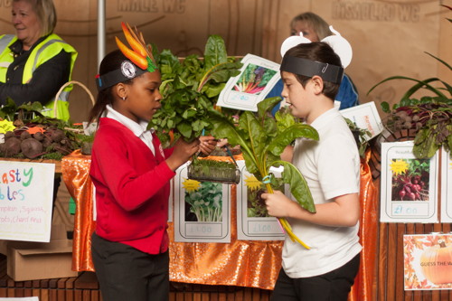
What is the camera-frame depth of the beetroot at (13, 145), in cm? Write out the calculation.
Opposite edges: (12, 137), (12, 156)
Physical size across the view ≈ 9.4 cm
Size in the image = 156 - 137 = 19 px
Focal length ≈ 640 px
Depth = focal length × physical size / size in the image = 640 × 9.4 / 19 = 316.6 cm
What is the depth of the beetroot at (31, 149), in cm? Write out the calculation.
Opposite edges: (20, 148), (43, 148)
Physical size across the view ≈ 10.9 cm
Size in the image = 43 - 20 = 23 px
Depth = focal length × physical size / size in the image = 640 × 10.9 / 23 = 303.3 cm
